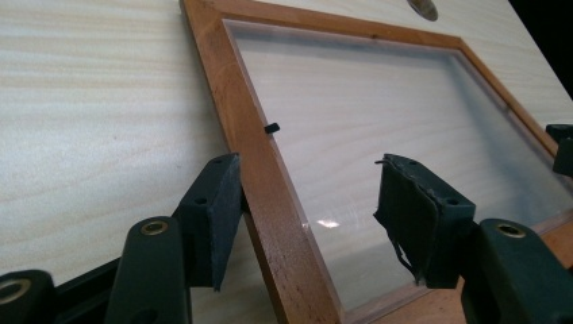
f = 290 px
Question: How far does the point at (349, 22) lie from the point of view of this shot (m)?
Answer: 0.207m

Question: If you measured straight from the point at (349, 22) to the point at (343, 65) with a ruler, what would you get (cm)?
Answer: 3.0cm

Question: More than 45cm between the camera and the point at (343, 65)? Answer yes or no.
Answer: no

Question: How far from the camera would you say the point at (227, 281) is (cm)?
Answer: 12.2cm

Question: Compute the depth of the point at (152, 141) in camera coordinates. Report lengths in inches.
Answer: 5.2in

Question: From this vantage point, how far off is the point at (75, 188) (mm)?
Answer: 112mm

